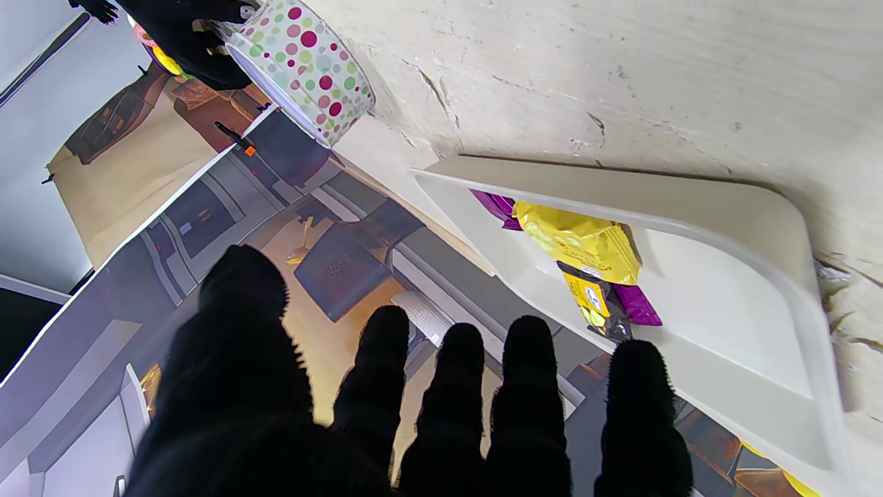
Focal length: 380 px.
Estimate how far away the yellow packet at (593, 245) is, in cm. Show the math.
Actual size ≈ 7.7 cm
Endpoints: (519, 221), (636, 260)
Size in pixels = √((636 − 519)² + (260 − 221)²) = 123 px
Distance from the camera = focal length × actual size ÷ size in pixels = 380 × 7.7 ÷ 123 = 23.8 cm
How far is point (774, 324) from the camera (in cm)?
20.1
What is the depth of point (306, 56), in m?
0.328
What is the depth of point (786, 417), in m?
0.231
